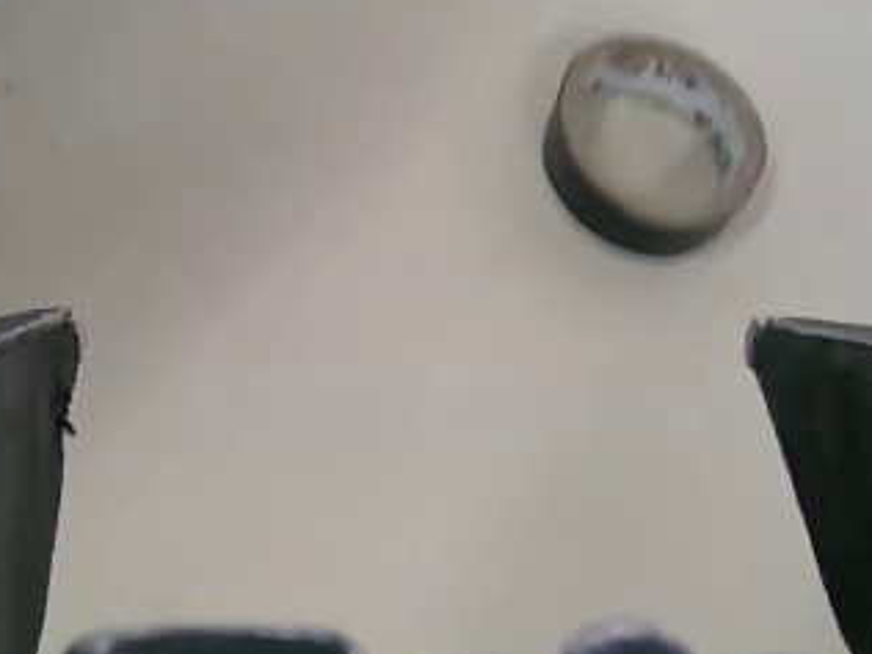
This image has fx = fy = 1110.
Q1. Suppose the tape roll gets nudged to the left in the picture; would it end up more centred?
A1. yes

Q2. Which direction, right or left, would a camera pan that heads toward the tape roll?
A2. right

